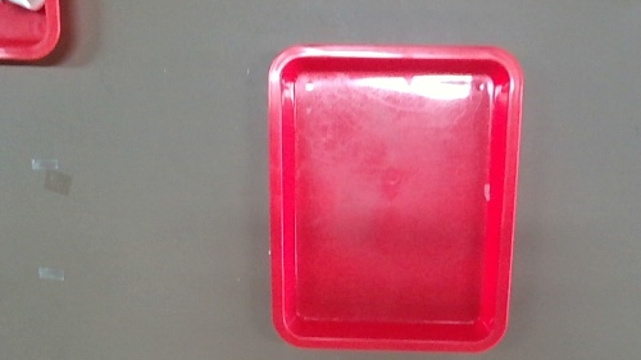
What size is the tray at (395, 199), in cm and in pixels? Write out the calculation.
Physical size: about 33.0 cm
Edges: (393, 348), (395, 46)
Size in pixels = sqrt((395 - 393)^2 + (348 - 46)^2) = 302 px
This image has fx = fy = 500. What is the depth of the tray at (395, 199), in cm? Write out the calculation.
Distance from the camera = focal length * physical size / size in pixels = 500 * 33.0 / 302 = 54.6 cm
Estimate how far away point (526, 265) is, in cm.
57.0
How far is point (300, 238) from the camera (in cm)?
57.3
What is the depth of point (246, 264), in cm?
58.2
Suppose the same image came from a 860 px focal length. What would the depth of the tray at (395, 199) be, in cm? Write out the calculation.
Distance from the camera = focal length * physical size / size in pixels = 860 * 33.0 / 302 = 94.0 cm
